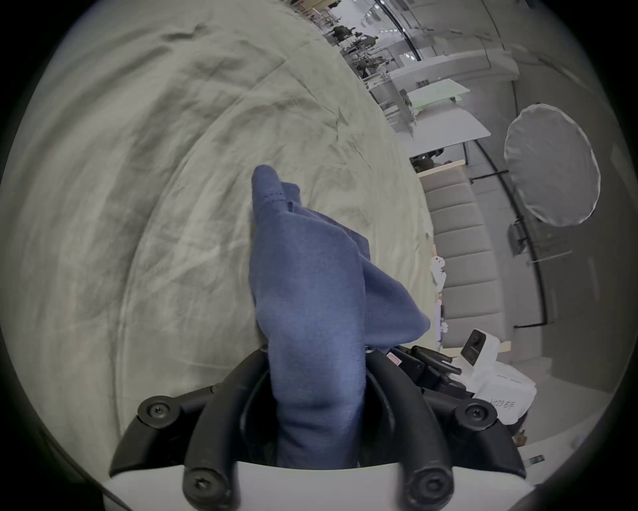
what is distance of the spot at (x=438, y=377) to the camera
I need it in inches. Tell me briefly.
The distance from the camera to the spot at (x=438, y=377) is 5.5 inches.
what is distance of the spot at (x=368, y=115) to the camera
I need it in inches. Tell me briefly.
The distance from the camera to the spot at (x=368, y=115) is 16.4 inches.
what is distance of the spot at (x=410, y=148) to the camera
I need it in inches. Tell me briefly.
The distance from the camera to the spot at (x=410, y=148) is 97.0 inches.
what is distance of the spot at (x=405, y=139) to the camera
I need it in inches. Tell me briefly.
The distance from the camera to the spot at (x=405, y=139) is 104.0 inches.
